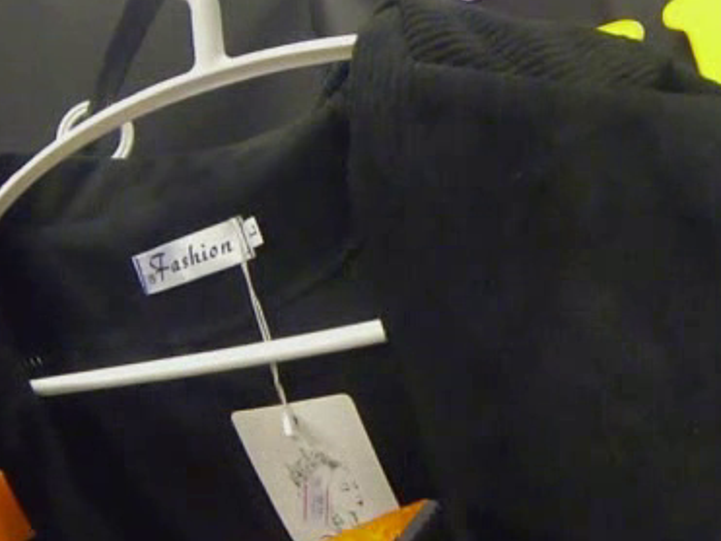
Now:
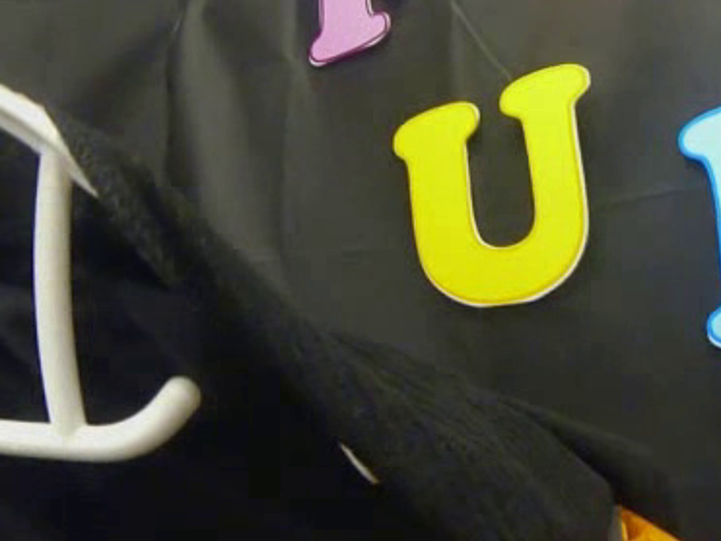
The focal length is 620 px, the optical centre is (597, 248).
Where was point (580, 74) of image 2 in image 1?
out of view
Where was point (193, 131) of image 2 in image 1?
hidden
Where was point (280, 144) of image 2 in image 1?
hidden
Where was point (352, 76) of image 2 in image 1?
[507, 6]
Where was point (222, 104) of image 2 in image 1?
hidden
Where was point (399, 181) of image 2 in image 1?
hidden
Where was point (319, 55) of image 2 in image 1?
out of view
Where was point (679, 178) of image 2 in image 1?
out of view
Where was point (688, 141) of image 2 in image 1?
out of view
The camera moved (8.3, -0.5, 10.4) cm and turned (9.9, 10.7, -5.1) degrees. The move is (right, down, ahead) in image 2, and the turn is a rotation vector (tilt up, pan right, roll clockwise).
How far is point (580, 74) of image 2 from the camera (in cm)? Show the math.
Match in image 1: out of view, so can't triangulate
Depth ≈ 70.9 cm
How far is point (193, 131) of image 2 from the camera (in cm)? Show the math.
Match in image 1: hidden, so can't triangulate
Depth ≈ 92.8 cm
